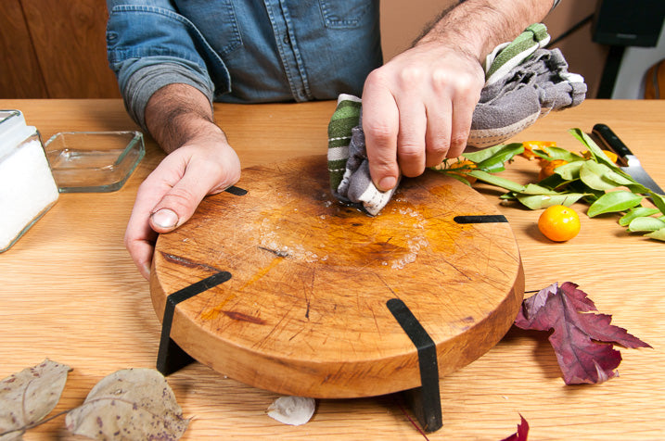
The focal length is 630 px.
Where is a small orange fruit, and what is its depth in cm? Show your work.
Pixel: (559, 223)
Opposite edges: (538, 220), (579, 225)
Apparent span = √((579 - 538)² + (225 - 220)²) = 41 px
True span ≈ 4.0 cm
Distance from the camera = focal length × true span / apparent span = 630 × 4.0 / 41 = 61.5 cm
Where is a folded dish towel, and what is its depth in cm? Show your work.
Pixel: (492, 121)
Opposite edges: (328, 171), (566, 66)
Apparent span = √((566 - 328)² + (171 - 66)²) = 260 px
True span ≈ 24.6 cm
Distance from the camera = focal length × true span / apparent span = 630 × 24.6 / 260 = 59.6 cm
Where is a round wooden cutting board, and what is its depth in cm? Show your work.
Pixel: (337, 281)
Opposite edges: (150, 286), (520, 278)
Apparent span = √((520 - 150)² + (286 - 278)²) = 370 px
True span ≈ 29.4 cm
Distance from the camera = focal length × true span / apparent span = 630 × 29.4 / 370 = 50.1 cm
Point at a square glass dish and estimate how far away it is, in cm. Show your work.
Pixel: (94, 159)
Opposite edges: (50, 164), (145, 154)
Apparent span = √((145 - 50)² + (164 - 154)²) = 96 px
True span ≈ 11.7 cm
Distance from the camera = focal length × true span / apparent span = 630 × 11.7 / 96 = 76.8 cm
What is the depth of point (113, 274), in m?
0.60
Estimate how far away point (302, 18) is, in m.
0.92
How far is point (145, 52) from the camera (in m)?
0.86
